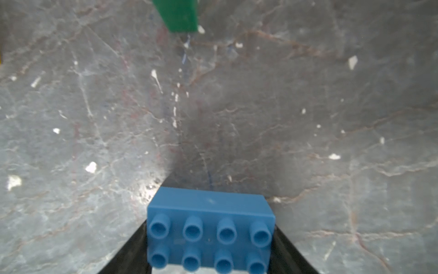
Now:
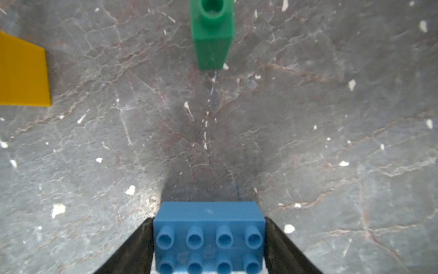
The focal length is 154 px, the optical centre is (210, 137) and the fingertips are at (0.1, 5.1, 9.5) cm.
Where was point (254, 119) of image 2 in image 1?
[232, 96]
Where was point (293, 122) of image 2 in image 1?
[278, 103]
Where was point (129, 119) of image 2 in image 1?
[89, 86]
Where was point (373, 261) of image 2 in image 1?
[358, 268]
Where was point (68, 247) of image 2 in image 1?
[26, 223]
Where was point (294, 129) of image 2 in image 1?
[279, 112]
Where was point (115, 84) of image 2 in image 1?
[73, 43]
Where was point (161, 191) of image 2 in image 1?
[125, 171]
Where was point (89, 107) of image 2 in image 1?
[44, 69]
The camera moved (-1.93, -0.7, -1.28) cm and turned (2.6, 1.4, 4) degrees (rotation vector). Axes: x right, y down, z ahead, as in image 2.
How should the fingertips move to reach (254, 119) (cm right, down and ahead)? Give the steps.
Same point in image 1: (232, 96)
Lens distortion: small
Without the rotation = (232, 96) rotated by (-2.6, -1.4, -4) degrees = (225, 102)
Shift in x = 225 - 254 = -29 px
Pixels from centre = 225 - 210 = 15 px
Depth = (focal length · move right - pixels from centre · move ahead) / shift = (154 · (-1.93) - 15 · (-1.28)) / (-29) = (-297.22 - (-19.2)) / (-29) = -278.02 / (-29) = 9.6 cm
Right of the camera = (x - centre x) · depth / focal length = (254 - 210) · 9.6 / 154 = 2.7 cm
Down from the camera = (y - centre y) · depth / focal length = (119 - 137) · 9.6 / 154 = -1.1 cm
From the fingertips = (right, down, depth) - fingertips = (2.7, -1.1, 9.6) - (0.1, 5.1, 9.5) = (2.6, -6.2, 0.1) cm
If I closed now, would that point be between the fingertips? no
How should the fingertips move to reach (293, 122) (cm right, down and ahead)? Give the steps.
Same point in image 1: (278, 103)
Lens distortion: small
Without the rotation = (278, 103) rotated by (-2.6, -1.4, -4) degrees = (271, 106)
Shift in x = 271 - 293 = -22 px
Pixels from centre = 271 - 210 = 61 px
Depth = (focal length · move right - pixels from centre · move ahead) / shift = (154 · (-1.93) - 61 · (-1.28)) / (-22) = (-297.22 - (-78.08)) / (-22) = -219.14 / (-22) = 10.0 cm
Right of the camera = (x - centre x) · depth / focal length = (293 - 210) · 10.0 / 154 = 5.4 cm
Down from the camera = (y - centre y) · depth / focal length = (122 - 137) · 10.0 / 154 = -1.0 cm
From the fingertips = (right, down, depth) - fingertips = (5.4, -1.0, 10.0) - (0.1, 5.1, 9.5) = (5.3, -6.1, 0.5) cm
If I closed now, would that point be between the fingertips? no
